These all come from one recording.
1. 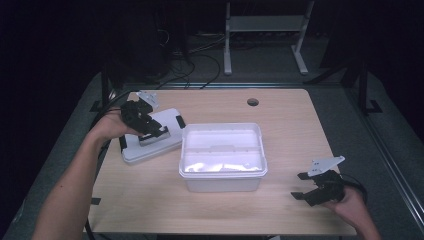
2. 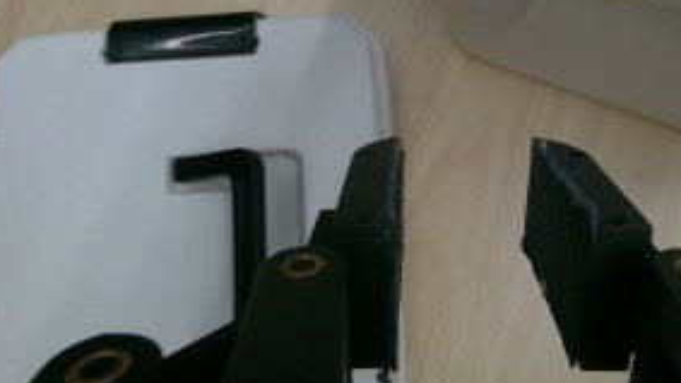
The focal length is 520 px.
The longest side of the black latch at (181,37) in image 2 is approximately 2.7 inches.
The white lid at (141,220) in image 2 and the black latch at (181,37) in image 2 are 3.3 inches apart.
